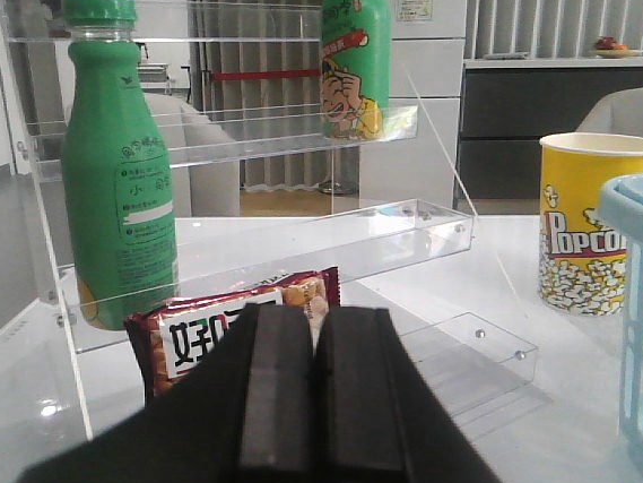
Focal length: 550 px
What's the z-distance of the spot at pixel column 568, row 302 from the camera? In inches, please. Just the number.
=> 23.4
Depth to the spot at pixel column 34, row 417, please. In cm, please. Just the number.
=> 44.4
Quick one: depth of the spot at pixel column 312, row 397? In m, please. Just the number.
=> 0.088
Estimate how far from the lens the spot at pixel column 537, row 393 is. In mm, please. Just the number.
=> 468
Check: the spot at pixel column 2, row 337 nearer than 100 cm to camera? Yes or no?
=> yes
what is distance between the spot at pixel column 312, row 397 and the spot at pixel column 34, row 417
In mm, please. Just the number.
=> 435
